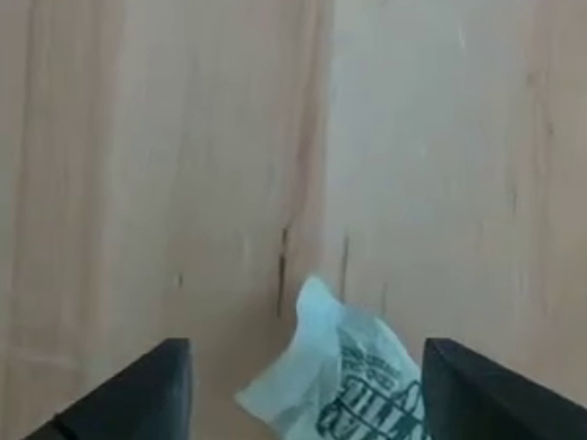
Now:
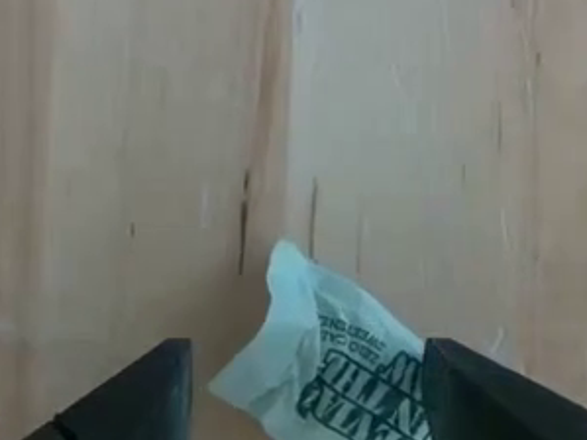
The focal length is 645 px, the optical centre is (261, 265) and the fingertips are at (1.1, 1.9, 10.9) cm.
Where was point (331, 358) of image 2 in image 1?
[350, 384]
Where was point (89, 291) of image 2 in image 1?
[138, 325]
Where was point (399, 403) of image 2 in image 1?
[412, 428]
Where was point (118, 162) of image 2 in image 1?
[169, 215]
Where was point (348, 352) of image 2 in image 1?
[365, 379]
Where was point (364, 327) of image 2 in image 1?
[380, 356]
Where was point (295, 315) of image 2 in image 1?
[319, 342]
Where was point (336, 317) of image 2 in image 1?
[356, 347]
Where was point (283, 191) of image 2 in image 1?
[319, 241]
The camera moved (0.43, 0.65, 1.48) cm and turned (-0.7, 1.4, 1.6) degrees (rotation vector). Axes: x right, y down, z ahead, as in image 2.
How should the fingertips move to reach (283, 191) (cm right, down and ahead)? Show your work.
In image 1: (319, 241)
Lens distortion: small
Corrected for the turn = (319, 241) rotated by (0.7, -1.4, -1.6) degrees = (302, 232)
Parallax in y = 232 - 191 = 41 px
Pixels from centre = 232 - 265 = -33 px
Depth = (focal length × move down - pixels from centre × move ahead) / parallax = (645 × 0.65 - (-33) × 1.48) / 41 = (419.25 - (-48.84)) / 41 = 468.09 / 41 = 11.4 cm
Right of the camera = (x - centre x) × depth / focal length = (283 - 261) × 11.4 / 645 = 0.4 cm
Down from the camera = (y - centre y) × depth / focal length = (191 - 265) × 11.4 / 645 = -1.3 cm
From the fingertips = (right, down, depth) - fingertips = (0.4, -1.3, 11.4) - (1.1, 1.9, 10.9) = (-0.7, -3.2, 0.5) cm
Between the fingers? no
